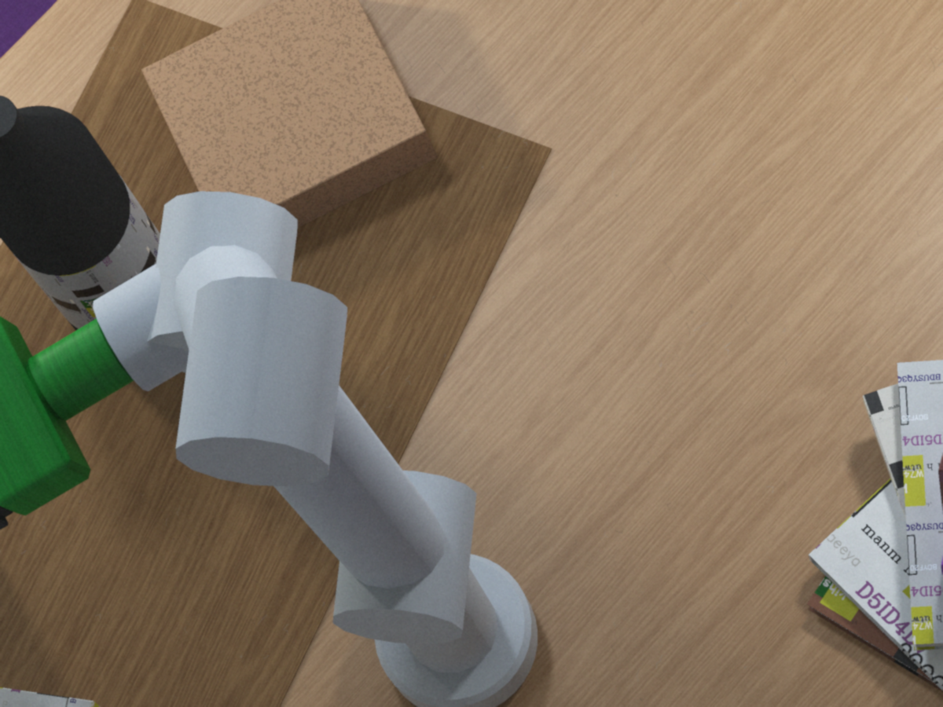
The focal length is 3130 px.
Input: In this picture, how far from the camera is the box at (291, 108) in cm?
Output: Approximately 220 centimetres
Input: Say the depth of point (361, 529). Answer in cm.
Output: Approximately 177 centimetres
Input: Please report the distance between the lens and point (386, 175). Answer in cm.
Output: Approximately 221 centimetres
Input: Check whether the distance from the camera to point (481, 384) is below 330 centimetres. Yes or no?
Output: Yes
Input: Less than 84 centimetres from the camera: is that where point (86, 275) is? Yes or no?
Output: No
